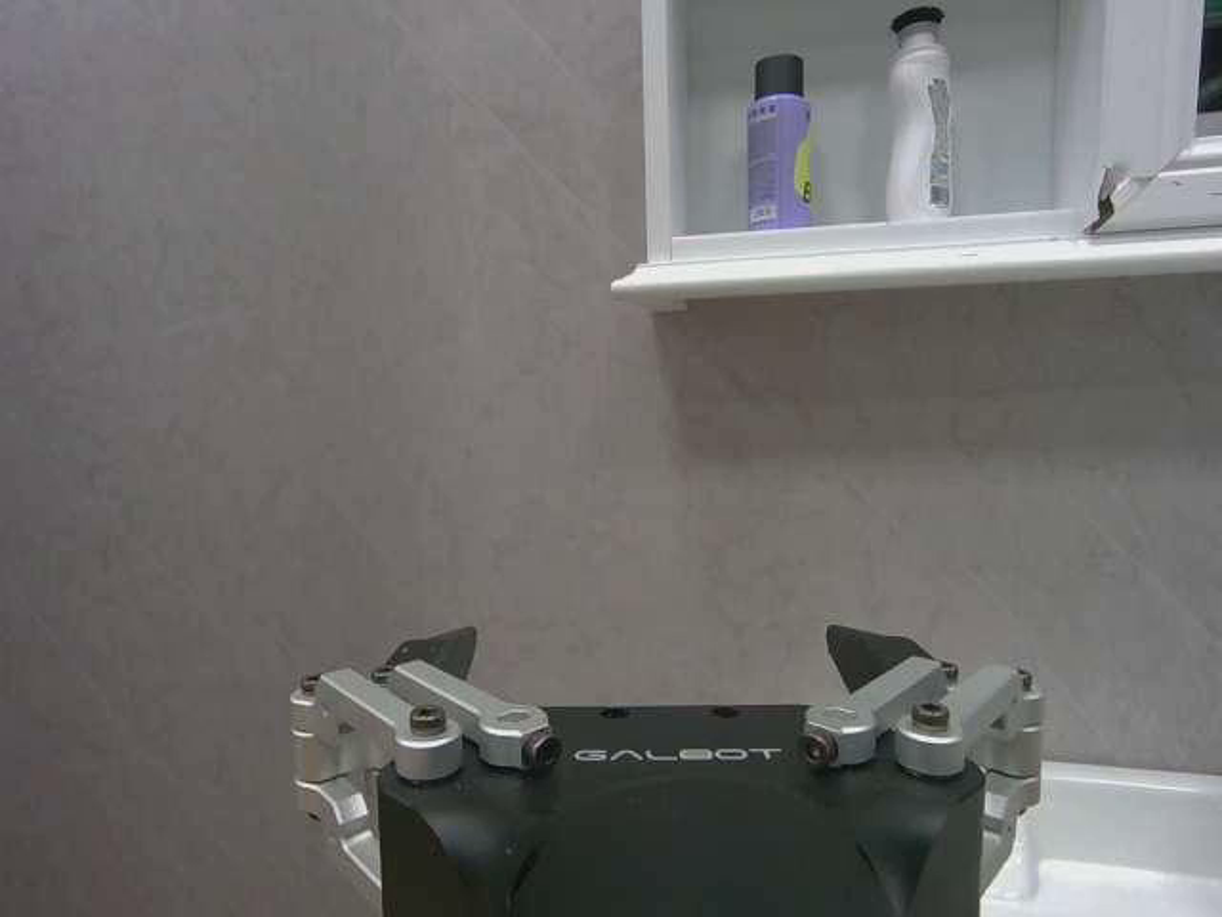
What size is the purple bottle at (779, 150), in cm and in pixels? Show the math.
Actual size ≈ 10.1 cm
Endpoints: (779, 54), (779, 228)
Size in pixels = 228 - 54 = 174 px
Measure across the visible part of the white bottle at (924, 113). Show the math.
Actual size ≈ 3.0 cm
Endpoints: (896, 113), (949, 113)
Size in pixels = 949 - 896 = 53 px
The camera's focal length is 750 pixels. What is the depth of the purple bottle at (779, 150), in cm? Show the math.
Depth = focal length · actual size / size in pixels = 750 · 10.1 / 174 = 43.5 cm
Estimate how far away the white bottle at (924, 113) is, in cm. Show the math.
Depth = focal length · actual size / size in pixels = 750 · 3.0 / 53 = 42.5 cm
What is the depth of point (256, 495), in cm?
64.8
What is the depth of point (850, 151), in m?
0.506
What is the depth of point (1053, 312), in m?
0.548
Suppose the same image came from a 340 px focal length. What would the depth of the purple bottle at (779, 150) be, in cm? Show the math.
Depth = focal length · actual size / size in pixels = 340 · 10.1 / 174 = 19.7 cm
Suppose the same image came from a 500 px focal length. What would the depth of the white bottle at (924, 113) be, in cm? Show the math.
Depth = focal length · actual size / size in pixels = 500 · 3.0 / 53 = 28.3 cm
